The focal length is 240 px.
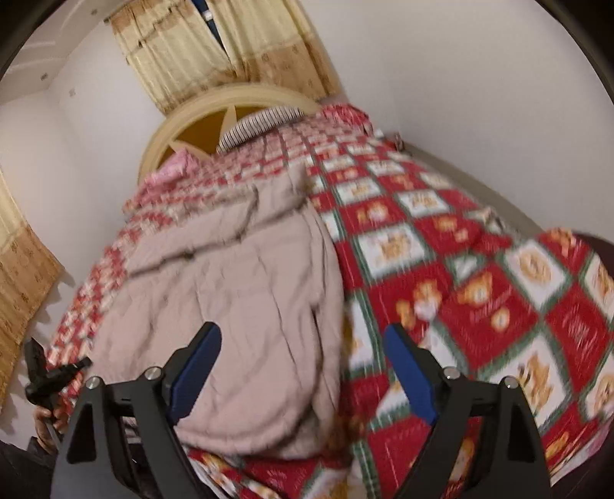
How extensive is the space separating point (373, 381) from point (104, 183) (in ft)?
8.393

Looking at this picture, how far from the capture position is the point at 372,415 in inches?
5.57

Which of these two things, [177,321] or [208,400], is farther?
[177,321]

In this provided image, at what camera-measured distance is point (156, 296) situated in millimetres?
335

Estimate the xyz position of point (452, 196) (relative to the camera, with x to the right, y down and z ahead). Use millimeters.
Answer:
(260, -113, 328)

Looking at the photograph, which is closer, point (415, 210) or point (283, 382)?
point (283, 382)

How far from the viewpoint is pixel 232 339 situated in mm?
215

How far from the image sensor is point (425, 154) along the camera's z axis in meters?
1.455

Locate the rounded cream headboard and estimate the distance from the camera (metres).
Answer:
(192, 119), 1.441 metres

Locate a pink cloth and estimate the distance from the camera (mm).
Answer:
(173, 173), 1332 mm

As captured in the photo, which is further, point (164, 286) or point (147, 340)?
point (164, 286)

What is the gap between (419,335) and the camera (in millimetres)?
173

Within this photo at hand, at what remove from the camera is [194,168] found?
1.429 m

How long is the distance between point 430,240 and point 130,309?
0.469m

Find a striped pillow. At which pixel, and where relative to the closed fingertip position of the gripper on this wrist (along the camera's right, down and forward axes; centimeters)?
(261, 123), offset (-24.1, -91.7, 115.9)

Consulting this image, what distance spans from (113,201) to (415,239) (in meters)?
2.511

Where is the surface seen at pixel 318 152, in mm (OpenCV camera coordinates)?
(57, -331, 653)

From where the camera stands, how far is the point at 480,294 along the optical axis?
167 mm

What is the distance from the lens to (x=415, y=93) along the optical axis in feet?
3.765

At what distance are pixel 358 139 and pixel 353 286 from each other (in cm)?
63.6
